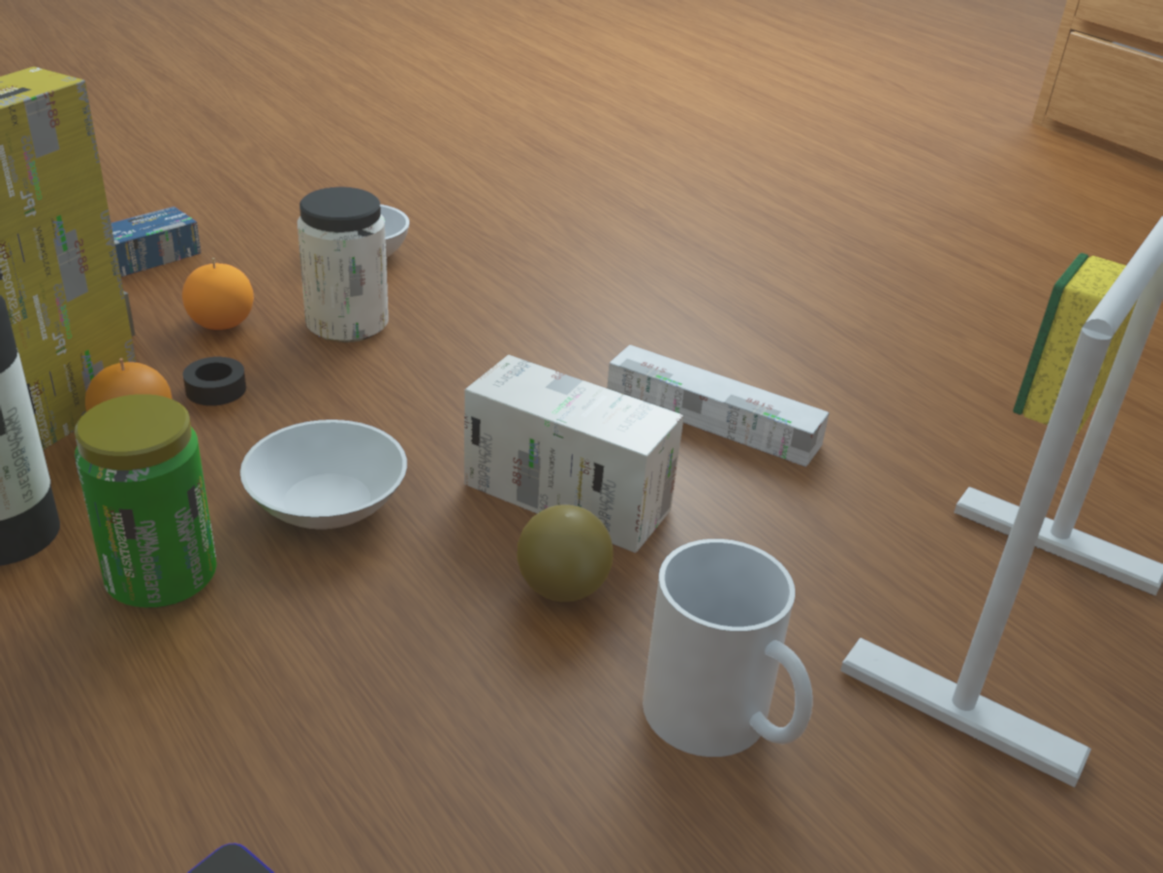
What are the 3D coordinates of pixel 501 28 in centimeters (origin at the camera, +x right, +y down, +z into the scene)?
(-14.0, -71.4, 203.0)

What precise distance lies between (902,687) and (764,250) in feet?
2.27

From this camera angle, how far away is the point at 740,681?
2.279 feet

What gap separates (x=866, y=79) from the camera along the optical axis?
1.92 metres

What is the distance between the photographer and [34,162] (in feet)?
2.81

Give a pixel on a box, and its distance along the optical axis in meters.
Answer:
(720, 404), 1.011 meters

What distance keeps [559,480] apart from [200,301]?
0.42 meters

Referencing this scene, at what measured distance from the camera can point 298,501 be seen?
0.91 metres

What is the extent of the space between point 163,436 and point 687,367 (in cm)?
48.1

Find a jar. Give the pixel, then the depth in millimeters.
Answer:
[343,264], 1067 millimeters

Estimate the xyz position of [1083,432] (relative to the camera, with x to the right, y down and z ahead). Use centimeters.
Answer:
(46.3, -0.4, 107.1)

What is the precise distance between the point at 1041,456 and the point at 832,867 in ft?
0.87

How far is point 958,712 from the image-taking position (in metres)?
0.76

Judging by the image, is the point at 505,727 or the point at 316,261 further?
the point at 316,261

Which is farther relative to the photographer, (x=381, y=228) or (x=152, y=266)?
(x=152, y=266)

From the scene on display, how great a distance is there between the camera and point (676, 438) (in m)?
0.89

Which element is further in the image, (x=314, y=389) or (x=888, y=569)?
(x=314, y=389)

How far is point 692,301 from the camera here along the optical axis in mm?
1235

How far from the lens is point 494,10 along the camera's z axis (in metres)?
2.12
